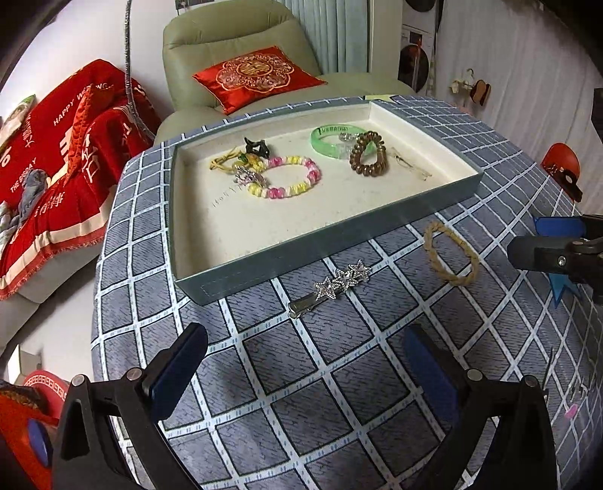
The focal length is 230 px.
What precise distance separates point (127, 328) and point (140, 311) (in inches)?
0.74

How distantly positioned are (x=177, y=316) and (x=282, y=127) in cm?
26.0

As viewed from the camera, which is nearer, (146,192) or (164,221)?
(164,221)

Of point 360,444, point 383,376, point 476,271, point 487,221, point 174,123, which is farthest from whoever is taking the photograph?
point 174,123

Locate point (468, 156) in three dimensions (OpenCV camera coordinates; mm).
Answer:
(247, -152, 260)

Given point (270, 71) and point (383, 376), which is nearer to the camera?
point (383, 376)

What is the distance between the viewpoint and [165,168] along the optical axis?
0.264 meters

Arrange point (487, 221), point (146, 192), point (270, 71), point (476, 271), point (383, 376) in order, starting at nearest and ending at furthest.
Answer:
1. point (383, 376)
2. point (476, 271)
3. point (487, 221)
4. point (146, 192)
5. point (270, 71)

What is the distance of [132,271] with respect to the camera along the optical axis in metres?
0.165

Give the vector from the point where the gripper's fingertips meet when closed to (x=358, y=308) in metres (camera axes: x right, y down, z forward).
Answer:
(0.035, -0.002, 0.013)

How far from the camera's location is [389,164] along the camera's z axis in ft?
0.759

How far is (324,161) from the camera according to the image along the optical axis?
0.234 metres

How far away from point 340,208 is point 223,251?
0.102 meters

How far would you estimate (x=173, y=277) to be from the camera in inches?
4.73

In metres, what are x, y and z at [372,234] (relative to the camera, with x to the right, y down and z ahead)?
(0.052, -0.018, 0.169)

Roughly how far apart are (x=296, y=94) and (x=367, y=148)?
62.3 centimetres

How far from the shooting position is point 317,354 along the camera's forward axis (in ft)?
0.422

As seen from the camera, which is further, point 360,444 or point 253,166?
point 253,166

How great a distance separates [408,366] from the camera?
119mm

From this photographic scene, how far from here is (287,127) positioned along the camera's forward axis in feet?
0.913

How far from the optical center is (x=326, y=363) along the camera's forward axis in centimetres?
12.5

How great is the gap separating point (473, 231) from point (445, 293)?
0.270ft

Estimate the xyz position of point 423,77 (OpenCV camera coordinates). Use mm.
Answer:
(1044, -1574, 1366)

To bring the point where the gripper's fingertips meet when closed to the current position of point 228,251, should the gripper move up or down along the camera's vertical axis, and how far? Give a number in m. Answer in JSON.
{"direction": "up", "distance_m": 0.039}

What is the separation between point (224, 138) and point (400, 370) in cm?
30.2

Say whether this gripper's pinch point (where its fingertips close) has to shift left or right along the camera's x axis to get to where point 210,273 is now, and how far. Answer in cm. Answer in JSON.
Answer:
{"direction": "left", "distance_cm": 5.3}

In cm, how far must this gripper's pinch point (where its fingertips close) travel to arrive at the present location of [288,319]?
1.5
